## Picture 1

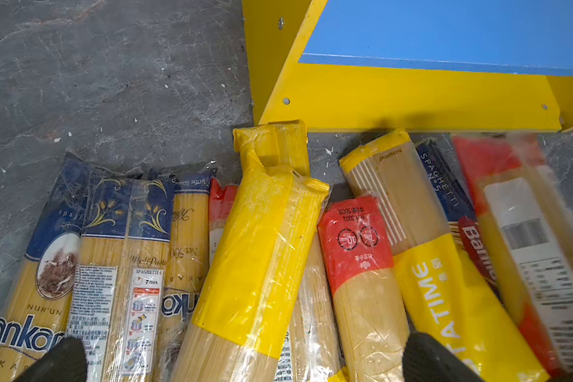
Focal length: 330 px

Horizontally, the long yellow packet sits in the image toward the right.
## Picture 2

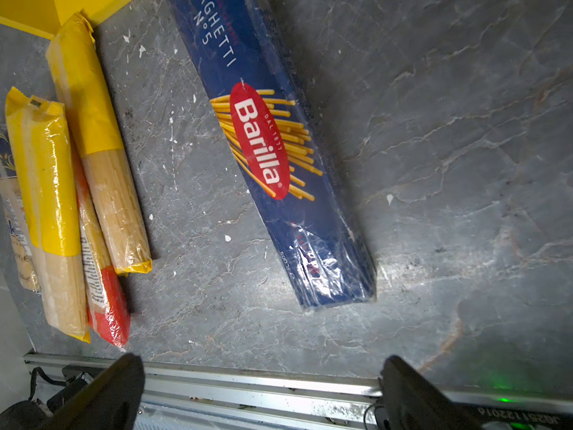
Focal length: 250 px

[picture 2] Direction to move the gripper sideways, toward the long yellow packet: left.
